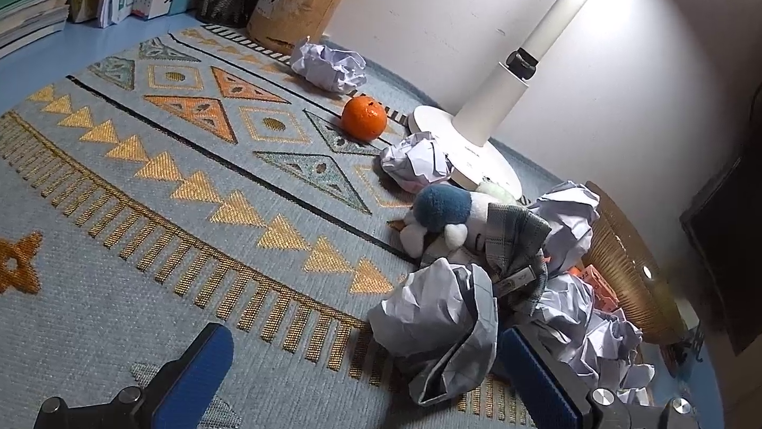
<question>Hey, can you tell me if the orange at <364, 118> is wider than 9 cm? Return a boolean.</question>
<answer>false</answer>
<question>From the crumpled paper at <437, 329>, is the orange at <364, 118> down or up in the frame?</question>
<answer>up</answer>
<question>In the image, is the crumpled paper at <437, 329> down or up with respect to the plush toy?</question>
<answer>down</answer>
